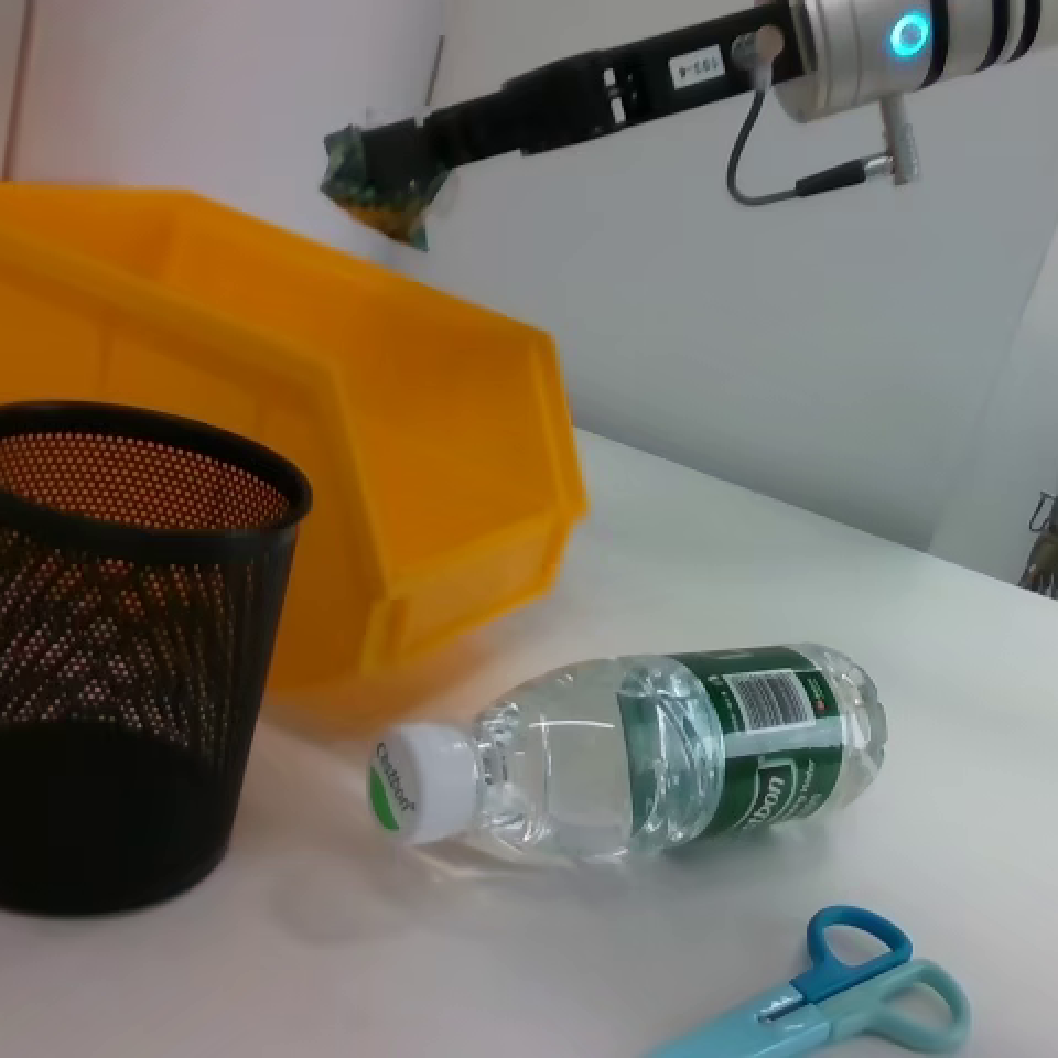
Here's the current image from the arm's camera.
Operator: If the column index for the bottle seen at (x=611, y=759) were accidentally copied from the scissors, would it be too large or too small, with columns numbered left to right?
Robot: Too large.
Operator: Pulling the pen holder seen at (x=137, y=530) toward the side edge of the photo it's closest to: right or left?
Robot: Left.
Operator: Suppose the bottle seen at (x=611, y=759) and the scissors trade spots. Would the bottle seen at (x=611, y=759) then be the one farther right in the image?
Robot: Yes.
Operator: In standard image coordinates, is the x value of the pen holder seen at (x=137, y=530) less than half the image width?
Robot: Yes.
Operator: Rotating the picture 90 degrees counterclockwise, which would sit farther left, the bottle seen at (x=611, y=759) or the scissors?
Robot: The bottle.
